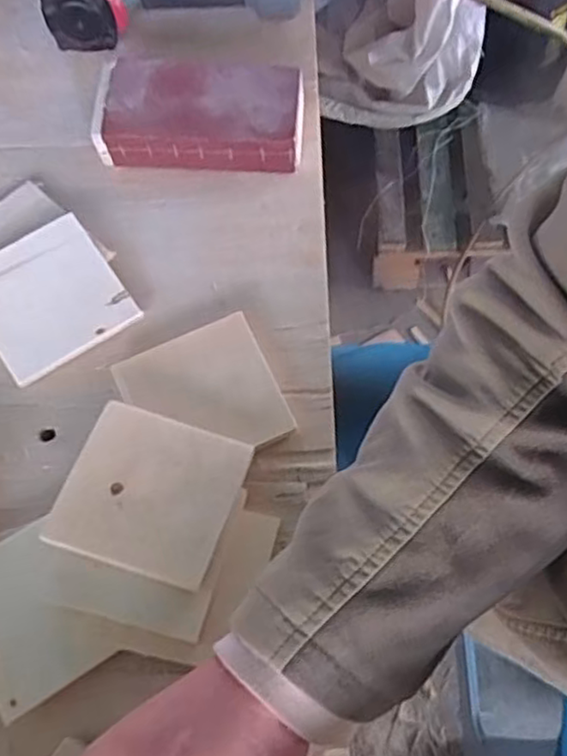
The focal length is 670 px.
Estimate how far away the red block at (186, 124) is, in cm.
49.4
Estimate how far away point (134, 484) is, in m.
0.39
